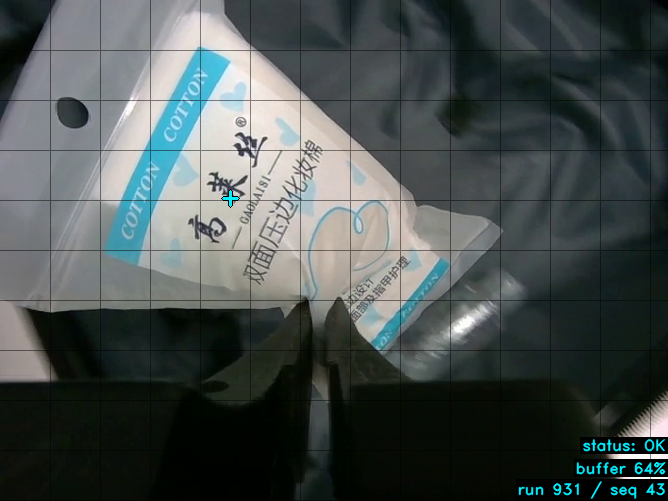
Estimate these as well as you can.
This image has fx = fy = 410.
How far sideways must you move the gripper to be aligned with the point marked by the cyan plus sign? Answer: 2.6 cm to the left or so.
